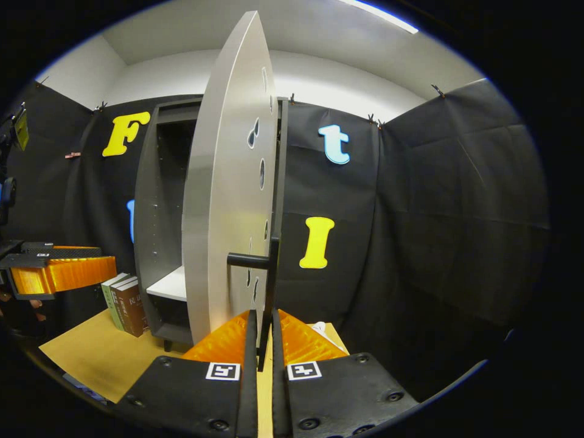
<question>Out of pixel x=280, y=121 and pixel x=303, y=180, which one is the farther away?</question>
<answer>Pixel x=303, y=180</answer>
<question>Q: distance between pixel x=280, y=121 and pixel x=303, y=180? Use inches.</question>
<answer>21.6 inches</answer>
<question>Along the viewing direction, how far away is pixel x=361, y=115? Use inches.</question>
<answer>43.4 inches</answer>
